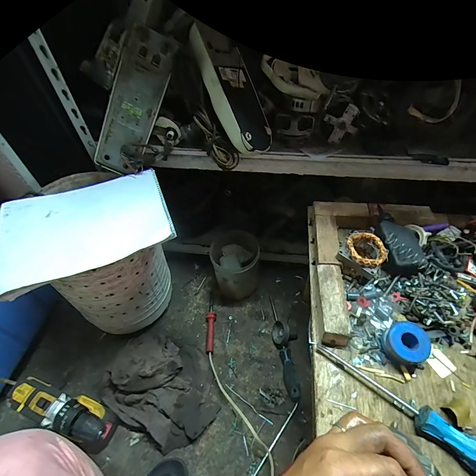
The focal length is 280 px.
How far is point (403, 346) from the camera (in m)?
0.38
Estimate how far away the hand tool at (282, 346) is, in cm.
73.1
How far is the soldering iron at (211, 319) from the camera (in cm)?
79.9
